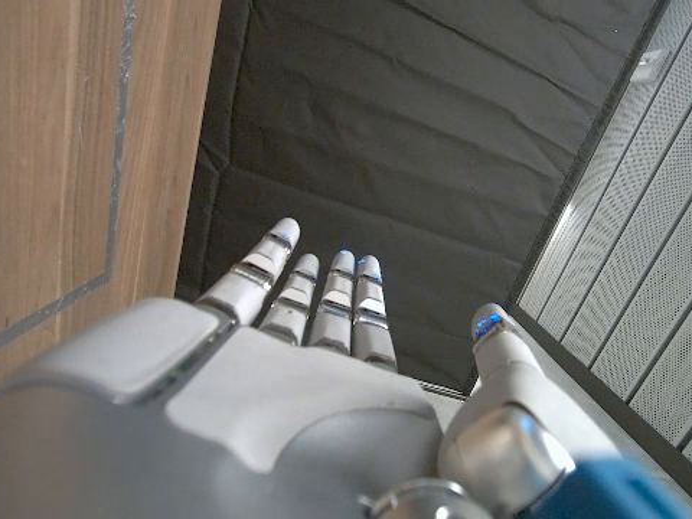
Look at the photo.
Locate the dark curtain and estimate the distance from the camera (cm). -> [389, 130], 69.1 cm
